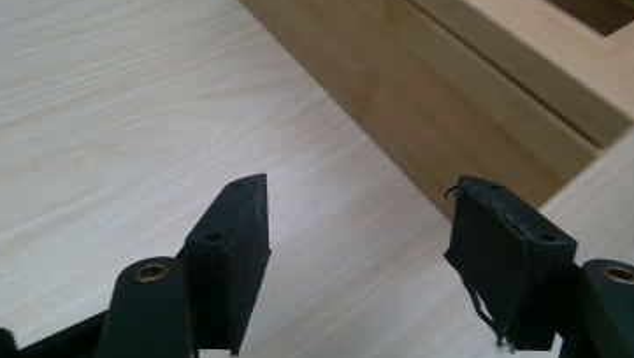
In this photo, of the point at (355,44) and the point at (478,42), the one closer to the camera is the point at (478,42).
